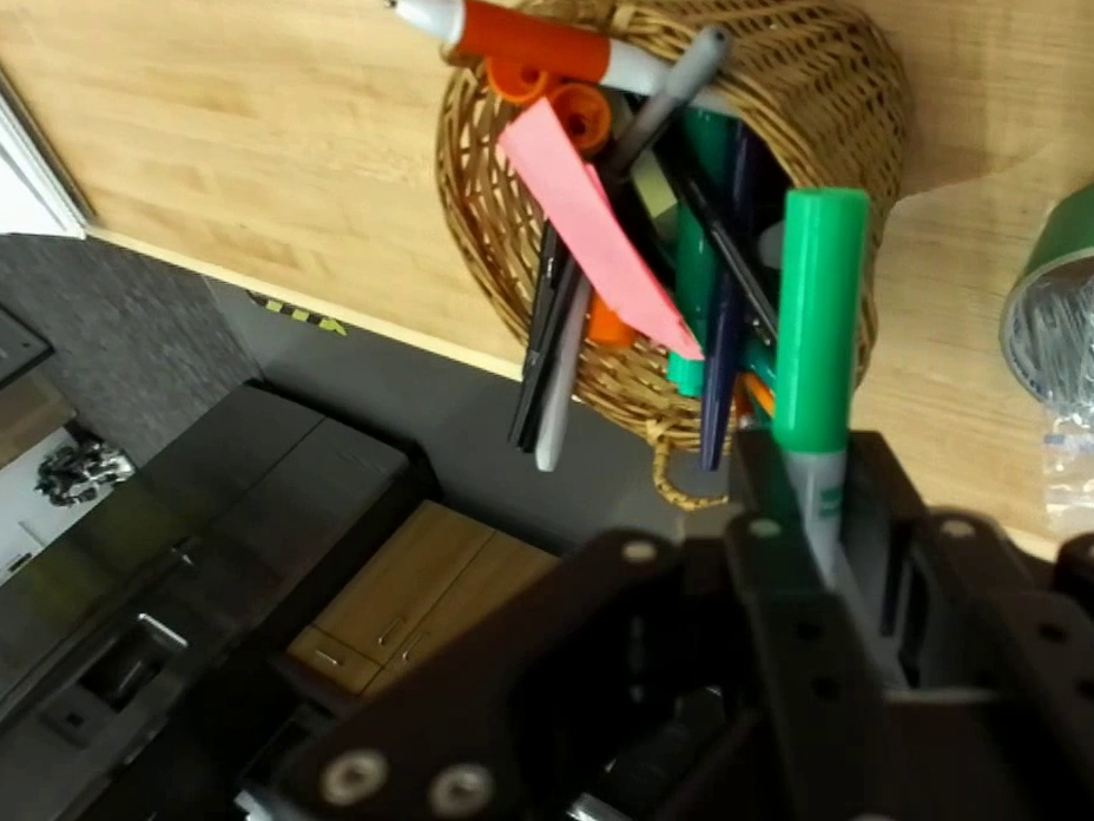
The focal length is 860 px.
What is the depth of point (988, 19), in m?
0.30
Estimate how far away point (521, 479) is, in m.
2.81
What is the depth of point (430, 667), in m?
0.10
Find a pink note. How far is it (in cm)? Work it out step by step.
Position in the image: (539, 150)
Edge pixels: (519, 117), (669, 347)
Apparent size = √((669 - 519)² + (347 - 117)²) = 275 px
Physical size ≈ 8.7 cm
Distance from the camera = focal length × physical size / apparent size = 860 × 8.7 / 275 = 27.2 cm
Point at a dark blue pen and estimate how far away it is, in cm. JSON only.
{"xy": [727, 309], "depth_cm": 27.8}
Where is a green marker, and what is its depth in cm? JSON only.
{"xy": [826, 217], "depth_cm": 14.5}
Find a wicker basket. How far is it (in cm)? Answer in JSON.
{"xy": [811, 81], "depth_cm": 26.6}
